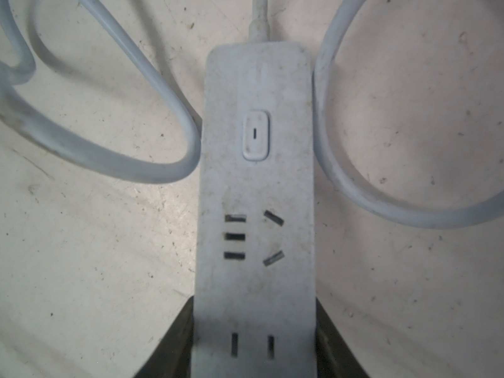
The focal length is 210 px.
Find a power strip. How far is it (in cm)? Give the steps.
Pixel: (254, 280)
Edge pixels: (199, 210), (313, 209)
Size in the image = sqrt((313 - 199)**2 + (210 - 209)**2) = 114 px
Real size ~ 4.3 cm
Depth = focal length * real size / size in the image = 210 * 4.3 / 114 = 7.9 cm
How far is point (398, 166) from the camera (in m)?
0.104
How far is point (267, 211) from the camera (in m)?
0.080
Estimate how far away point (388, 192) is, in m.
0.105
